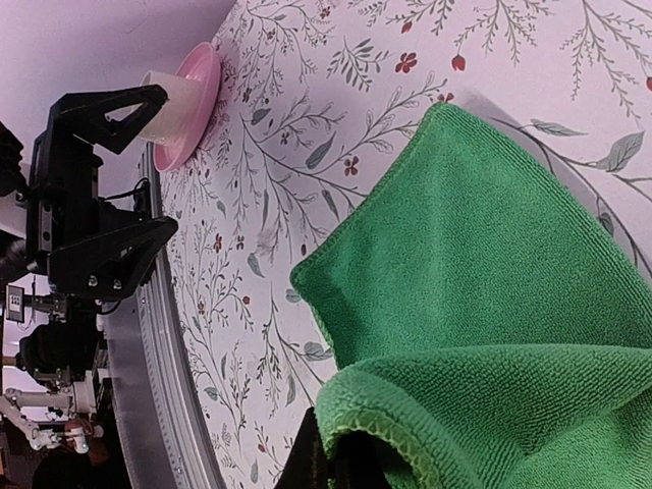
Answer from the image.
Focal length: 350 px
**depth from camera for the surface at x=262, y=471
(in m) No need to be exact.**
0.26 m

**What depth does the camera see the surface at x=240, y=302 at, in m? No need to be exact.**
0.30 m

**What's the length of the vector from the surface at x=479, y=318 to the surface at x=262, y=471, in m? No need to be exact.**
0.24 m

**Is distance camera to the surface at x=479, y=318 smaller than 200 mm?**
Yes

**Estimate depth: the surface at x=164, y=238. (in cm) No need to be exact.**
18 cm

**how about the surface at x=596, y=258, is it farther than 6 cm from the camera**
Yes

